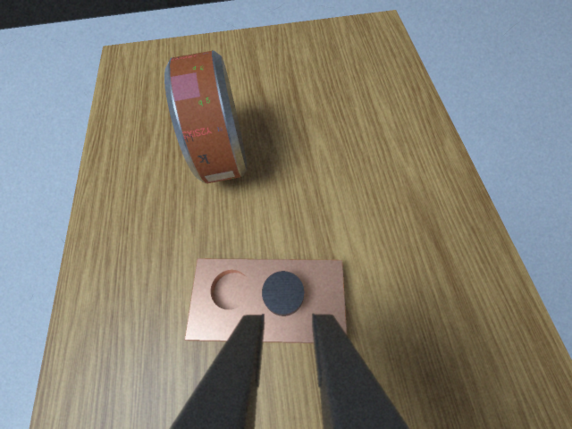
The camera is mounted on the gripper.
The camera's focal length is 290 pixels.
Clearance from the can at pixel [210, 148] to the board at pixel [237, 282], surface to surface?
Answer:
approximately 5.2cm
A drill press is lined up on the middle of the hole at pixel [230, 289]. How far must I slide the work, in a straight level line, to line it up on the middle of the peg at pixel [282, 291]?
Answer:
approximately 3.5cm
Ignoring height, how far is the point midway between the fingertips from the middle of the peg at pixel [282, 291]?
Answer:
approximately 2.1cm
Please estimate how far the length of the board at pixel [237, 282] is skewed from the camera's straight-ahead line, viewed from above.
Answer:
approximately 85 deg
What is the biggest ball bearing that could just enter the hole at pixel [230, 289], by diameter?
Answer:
approximately 2.5cm
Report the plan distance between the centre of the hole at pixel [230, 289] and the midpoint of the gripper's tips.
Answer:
approximately 4.6cm
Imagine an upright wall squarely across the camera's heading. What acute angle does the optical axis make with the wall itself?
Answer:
approximately 25 deg
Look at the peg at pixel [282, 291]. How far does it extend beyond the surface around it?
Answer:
approximately 1.1cm
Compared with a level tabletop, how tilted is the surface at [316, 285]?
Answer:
approximately 0 deg
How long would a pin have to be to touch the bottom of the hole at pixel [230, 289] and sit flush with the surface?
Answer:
approximately 0.9cm
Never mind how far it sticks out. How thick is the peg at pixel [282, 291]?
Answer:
approximately 2.5cm
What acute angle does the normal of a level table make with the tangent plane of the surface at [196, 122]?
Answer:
approximately 45 deg
